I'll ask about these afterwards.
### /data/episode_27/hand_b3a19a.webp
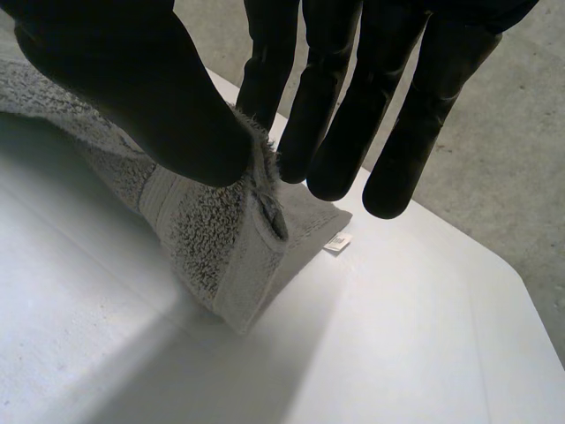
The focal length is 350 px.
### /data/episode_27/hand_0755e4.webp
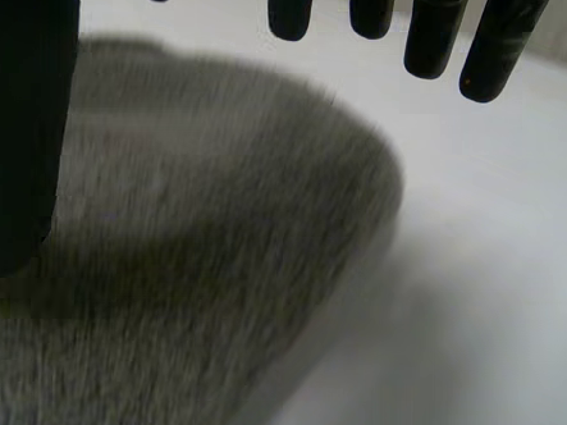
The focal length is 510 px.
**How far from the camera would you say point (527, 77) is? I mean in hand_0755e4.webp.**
58.4 centimetres

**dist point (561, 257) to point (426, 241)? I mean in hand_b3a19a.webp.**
28.1 centimetres

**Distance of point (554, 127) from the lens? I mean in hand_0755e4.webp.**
48.2 centimetres

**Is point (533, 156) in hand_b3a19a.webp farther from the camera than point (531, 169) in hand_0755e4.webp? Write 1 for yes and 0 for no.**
1

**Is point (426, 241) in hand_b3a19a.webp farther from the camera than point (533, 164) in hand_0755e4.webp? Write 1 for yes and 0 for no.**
1

